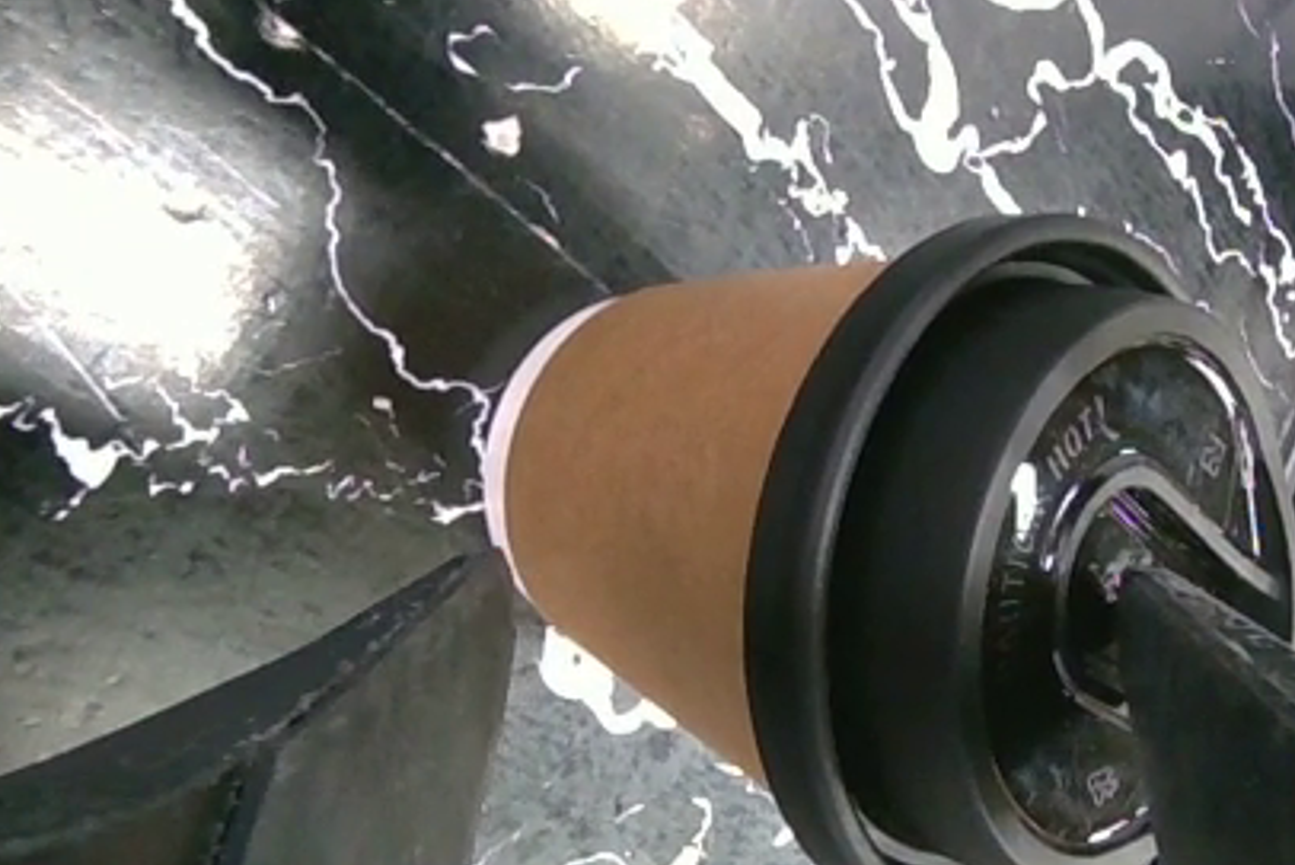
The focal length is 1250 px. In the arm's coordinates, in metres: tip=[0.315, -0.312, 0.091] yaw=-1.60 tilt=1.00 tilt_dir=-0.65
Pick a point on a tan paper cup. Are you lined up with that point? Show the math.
Tan paper cup: at (636, 422)
Where the gripper would land if lowered straight down: (821, 594)
Gap right in the image: about -0.008 m
Gap up in the image: about 0.019 m
Image right, in the arm's axes = (cos(yaw), sin(yaw)) = (cos(-1.60), sin(-1.60)) = (-0.029, -1.000)
Image up, in the arm's axes = (-sin(yaw), cos(yaw)) = (1.000, -0.029)
Move = gap right * image right + gap up * image up = -0.008 * (-0.029, -1.000) + 0.019 * (1.000, -0.029) = (0.019, 0.007) m
Target = tip + move = (0.315, -0.312) + (0.019, 0.007) = (0.334, -0.305) m
Distance to move = sqrt(0.019^2 + 0.007^2) = 0.02025 m
Lined up (within 0.02 m)? 0.02025 >= 0.02, so no
